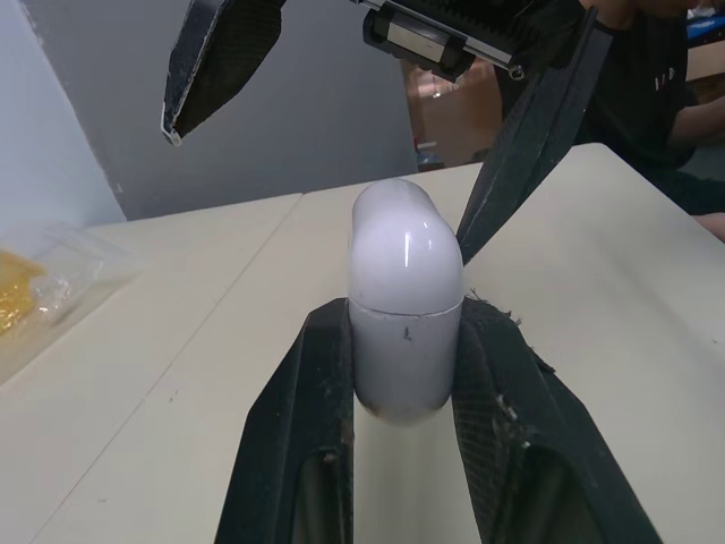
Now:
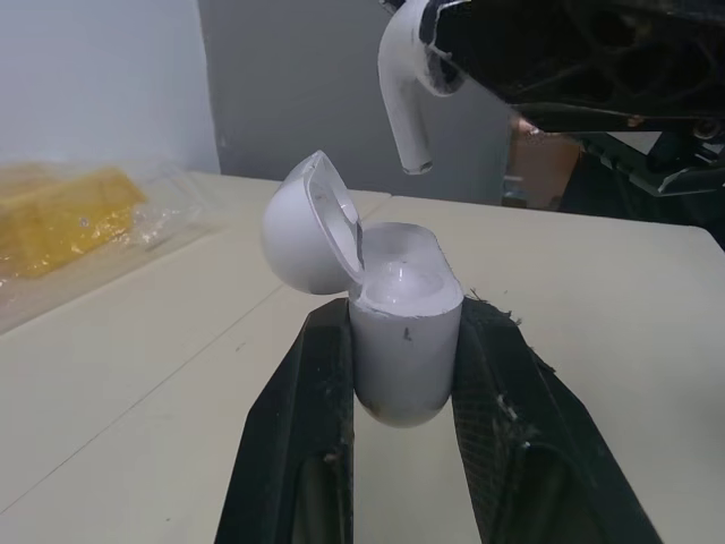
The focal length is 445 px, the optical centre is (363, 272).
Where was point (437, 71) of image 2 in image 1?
moved
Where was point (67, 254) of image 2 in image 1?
out of view
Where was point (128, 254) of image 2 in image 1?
[31, 336]
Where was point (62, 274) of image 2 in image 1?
out of view
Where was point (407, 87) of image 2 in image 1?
moved
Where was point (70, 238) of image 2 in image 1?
out of view
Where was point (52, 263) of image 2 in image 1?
out of view
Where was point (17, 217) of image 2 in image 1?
out of view
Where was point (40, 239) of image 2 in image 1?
out of view
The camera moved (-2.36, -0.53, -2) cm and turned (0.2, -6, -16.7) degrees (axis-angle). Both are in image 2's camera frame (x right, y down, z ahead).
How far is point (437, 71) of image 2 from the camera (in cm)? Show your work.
Match in image 1: it moved, so can't triangulate
Depth by eye ≈ 7.9 cm
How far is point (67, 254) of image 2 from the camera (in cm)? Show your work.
Match in image 1: out of view, so can't triangulate
Depth by eye ≈ 40.7 cm
